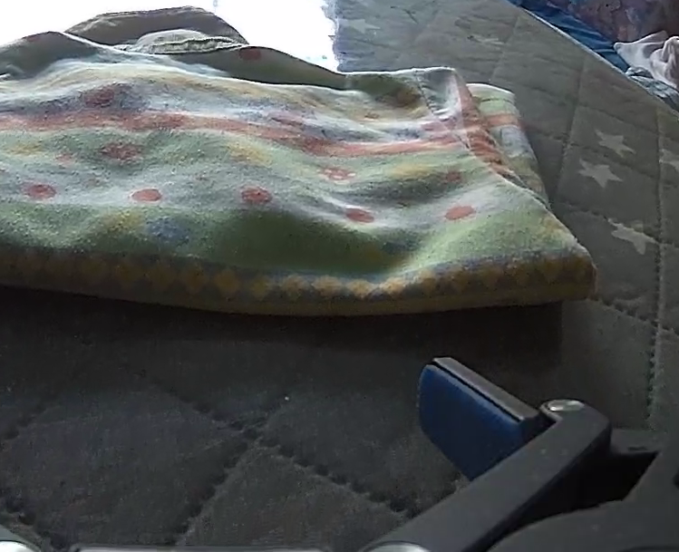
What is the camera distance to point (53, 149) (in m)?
0.22

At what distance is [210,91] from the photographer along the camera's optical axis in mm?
265

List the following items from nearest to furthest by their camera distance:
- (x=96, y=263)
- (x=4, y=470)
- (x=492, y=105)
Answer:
(x=4, y=470)
(x=96, y=263)
(x=492, y=105)

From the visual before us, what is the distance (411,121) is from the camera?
0.914ft

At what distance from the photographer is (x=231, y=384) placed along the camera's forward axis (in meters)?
0.18

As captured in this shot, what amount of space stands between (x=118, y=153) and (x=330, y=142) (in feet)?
0.27

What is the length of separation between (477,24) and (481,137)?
21.9 centimetres

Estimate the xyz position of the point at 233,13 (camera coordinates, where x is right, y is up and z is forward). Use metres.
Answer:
(-0.065, 0.169, 0.407)

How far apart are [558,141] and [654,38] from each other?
3.750 ft

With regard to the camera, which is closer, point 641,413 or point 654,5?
point 641,413

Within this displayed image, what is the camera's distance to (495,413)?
11.0cm

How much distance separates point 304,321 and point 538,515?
0.438 feet

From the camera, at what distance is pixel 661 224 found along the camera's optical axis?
274 millimetres

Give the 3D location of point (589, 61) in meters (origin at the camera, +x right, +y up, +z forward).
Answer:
(0.173, 0.137, 0.415)

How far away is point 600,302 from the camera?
9.04 inches

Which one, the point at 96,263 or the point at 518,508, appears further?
the point at 96,263

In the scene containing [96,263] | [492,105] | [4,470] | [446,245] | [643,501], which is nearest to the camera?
[643,501]

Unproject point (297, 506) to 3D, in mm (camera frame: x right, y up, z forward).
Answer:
(-8, -56, 157)

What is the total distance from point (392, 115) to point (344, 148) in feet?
0.14

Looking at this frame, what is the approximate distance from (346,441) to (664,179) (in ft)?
0.74

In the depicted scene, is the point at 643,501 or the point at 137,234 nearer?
the point at 643,501

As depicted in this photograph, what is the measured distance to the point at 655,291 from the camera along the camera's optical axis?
23.8cm

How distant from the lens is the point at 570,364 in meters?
0.20
